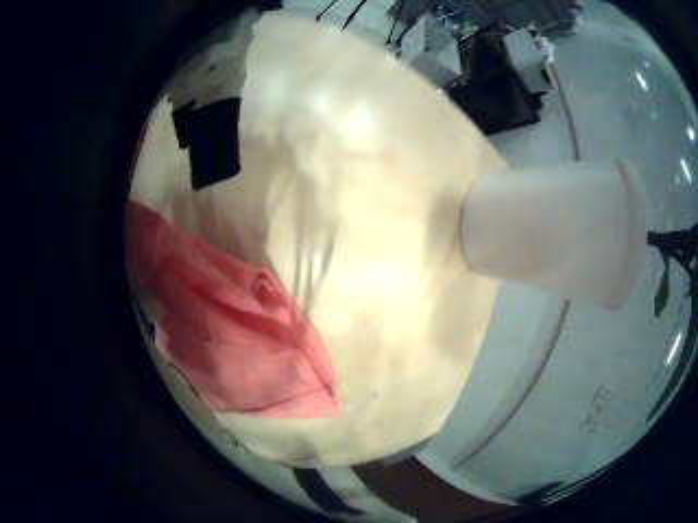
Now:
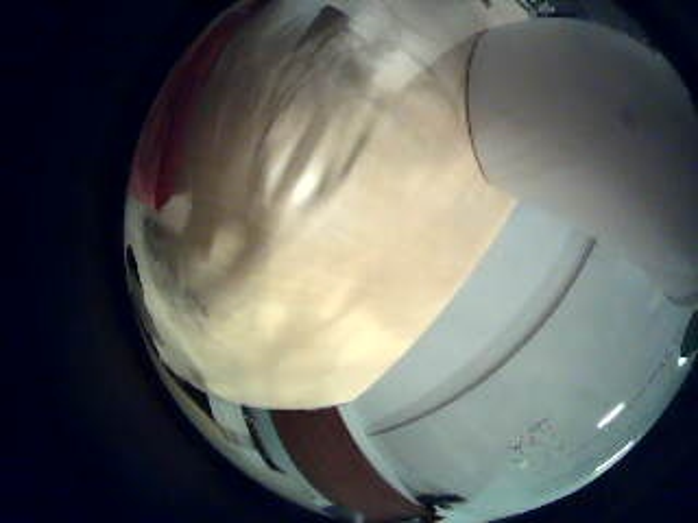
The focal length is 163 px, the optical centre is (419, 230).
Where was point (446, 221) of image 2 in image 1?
[471, 300]
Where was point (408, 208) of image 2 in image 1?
[456, 306]
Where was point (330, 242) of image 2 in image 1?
[434, 333]
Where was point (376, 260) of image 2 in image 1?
[449, 330]
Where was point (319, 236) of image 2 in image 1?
[430, 332]
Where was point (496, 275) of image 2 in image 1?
[515, 294]
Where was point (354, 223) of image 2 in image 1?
[440, 322]
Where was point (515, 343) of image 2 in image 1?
[550, 339]
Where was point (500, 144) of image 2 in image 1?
[485, 271]
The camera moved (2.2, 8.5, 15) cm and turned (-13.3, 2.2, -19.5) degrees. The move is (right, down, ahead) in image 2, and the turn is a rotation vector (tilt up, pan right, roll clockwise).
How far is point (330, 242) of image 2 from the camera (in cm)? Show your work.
Match in image 1: (434, 333)
Lens distortion: too large to triangulate
Depth ≈ 8.5 cm
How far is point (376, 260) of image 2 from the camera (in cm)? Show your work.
Match in image 1: (449, 330)
Lens distortion: too large to triangulate
Depth ≈ 10.9 cm
